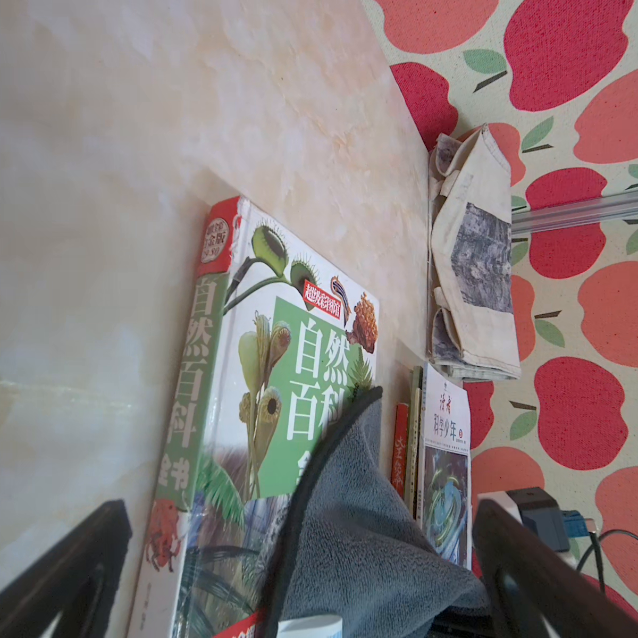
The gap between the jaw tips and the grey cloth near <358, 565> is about 157 mm.
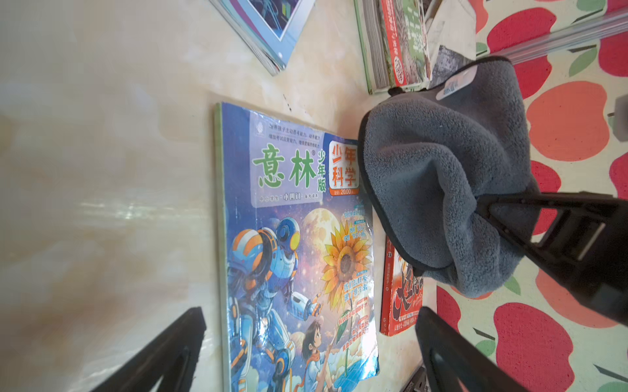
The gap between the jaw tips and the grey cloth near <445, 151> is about 162 mm.
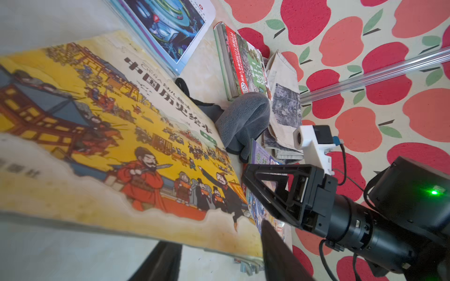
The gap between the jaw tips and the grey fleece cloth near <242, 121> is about 208 mm.
